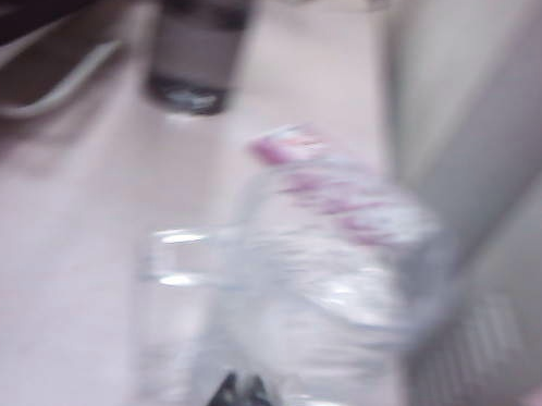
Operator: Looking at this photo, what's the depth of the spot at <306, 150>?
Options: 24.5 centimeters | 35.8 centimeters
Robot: 35.8 centimeters
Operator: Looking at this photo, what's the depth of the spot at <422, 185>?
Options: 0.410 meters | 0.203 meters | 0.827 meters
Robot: 0.410 meters
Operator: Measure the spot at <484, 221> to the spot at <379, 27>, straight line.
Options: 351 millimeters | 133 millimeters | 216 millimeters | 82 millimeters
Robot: 351 millimeters
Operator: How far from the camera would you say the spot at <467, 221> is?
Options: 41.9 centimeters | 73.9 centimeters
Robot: 41.9 centimeters
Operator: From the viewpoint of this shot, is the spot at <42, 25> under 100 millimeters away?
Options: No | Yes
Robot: No
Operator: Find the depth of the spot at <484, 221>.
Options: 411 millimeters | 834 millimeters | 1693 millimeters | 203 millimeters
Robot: 411 millimeters
